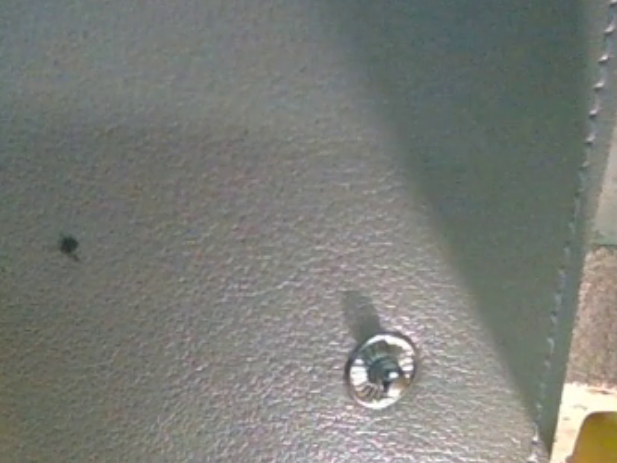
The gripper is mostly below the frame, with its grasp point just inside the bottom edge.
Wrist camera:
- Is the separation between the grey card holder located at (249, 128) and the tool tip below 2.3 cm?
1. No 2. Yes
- 1. No
